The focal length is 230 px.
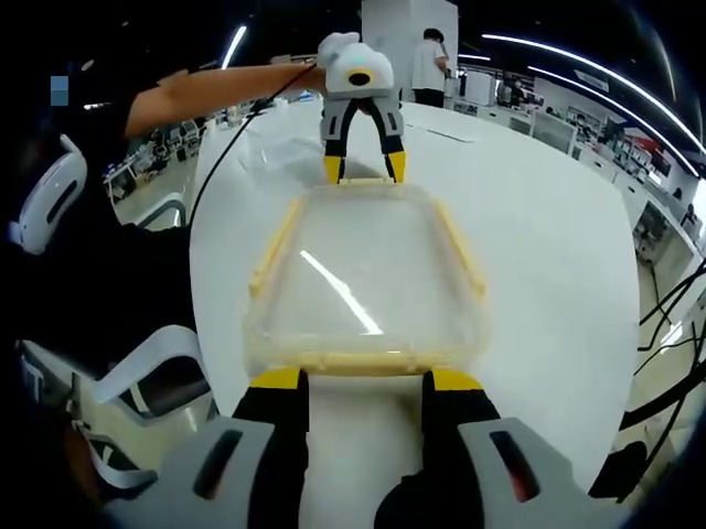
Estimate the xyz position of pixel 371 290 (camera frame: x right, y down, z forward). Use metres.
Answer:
(0.005, 0.015, 0.165)

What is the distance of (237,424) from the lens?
53mm

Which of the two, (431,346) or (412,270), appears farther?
(412,270)

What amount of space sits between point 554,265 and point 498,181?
0.610ft

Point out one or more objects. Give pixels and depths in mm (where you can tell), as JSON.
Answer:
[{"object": "latch", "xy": [359, 362], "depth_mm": 101}, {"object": "white chair", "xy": [154, 364]}]

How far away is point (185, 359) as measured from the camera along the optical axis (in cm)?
22.6

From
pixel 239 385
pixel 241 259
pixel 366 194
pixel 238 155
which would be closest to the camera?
pixel 239 385

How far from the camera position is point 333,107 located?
237 millimetres

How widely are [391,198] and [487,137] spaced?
0.546m

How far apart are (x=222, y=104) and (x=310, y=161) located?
0.615 ft

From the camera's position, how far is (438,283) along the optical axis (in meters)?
0.169

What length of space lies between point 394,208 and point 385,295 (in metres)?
0.114

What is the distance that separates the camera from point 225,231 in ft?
0.749

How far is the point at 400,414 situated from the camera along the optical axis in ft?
0.349

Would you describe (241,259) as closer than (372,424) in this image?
No

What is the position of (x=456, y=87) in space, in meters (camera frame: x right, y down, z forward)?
(1.104, -2.189, 2.019)

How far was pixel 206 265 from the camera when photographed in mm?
193

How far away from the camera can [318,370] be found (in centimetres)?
10.4
